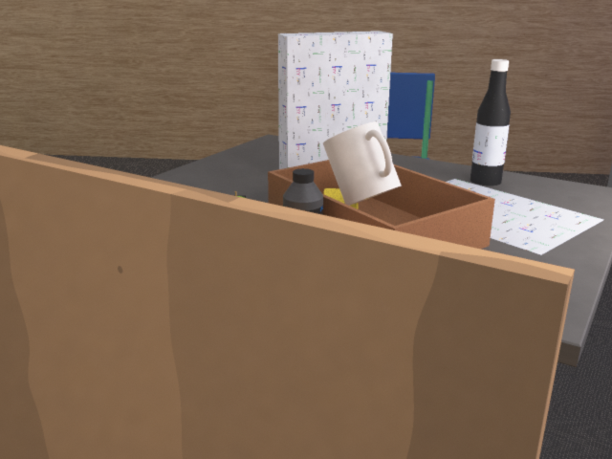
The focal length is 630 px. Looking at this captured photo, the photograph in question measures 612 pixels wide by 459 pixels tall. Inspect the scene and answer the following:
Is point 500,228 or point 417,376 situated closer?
point 417,376

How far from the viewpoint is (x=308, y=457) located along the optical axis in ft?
1.474

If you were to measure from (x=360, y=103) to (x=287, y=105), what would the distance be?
0.148 m

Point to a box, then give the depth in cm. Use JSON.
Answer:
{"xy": [329, 89], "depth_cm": 117.0}

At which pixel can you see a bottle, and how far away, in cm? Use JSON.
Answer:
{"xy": [491, 129], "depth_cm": 117.4}

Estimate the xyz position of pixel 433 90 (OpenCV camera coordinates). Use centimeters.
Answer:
(58.1, -63.3, 287.4)

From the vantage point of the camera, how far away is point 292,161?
1.196m

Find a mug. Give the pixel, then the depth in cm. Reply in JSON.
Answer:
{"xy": [361, 163], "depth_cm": 91.2}

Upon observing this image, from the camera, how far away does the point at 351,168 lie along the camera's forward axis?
3.009 ft

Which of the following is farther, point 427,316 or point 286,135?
point 286,135

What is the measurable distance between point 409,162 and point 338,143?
0.475m

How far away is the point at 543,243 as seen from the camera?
959 mm

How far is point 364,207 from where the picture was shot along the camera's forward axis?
3.585 feet

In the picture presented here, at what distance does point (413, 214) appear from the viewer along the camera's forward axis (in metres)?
1.058

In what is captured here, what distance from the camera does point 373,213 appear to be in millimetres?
1063

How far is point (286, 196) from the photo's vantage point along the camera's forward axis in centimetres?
89.3

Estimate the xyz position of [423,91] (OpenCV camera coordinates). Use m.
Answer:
(0.534, -0.630, 2.881)

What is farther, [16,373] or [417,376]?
[16,373]

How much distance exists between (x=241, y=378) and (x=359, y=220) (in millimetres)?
444

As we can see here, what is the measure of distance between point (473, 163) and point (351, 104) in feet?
0.862
